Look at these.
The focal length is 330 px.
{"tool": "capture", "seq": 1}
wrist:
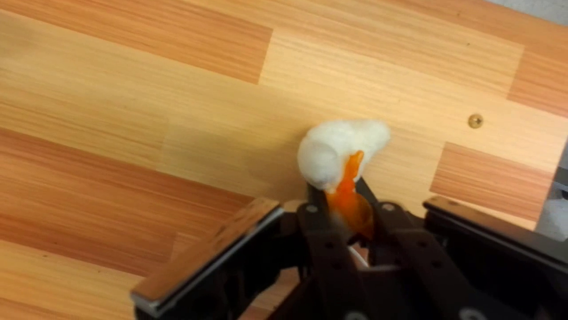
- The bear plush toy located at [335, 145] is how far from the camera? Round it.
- 16 cm
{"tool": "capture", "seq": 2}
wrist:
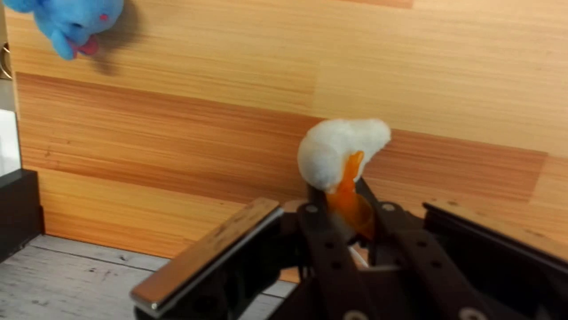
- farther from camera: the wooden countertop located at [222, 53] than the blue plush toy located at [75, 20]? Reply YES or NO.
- YES
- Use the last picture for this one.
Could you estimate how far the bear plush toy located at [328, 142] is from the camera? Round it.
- 15 cm
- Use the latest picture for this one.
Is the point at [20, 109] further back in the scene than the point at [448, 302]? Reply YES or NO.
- YES
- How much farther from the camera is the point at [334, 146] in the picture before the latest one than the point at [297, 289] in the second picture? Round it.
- 7 cm
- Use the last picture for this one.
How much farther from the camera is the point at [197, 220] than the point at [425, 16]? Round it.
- 5 cm
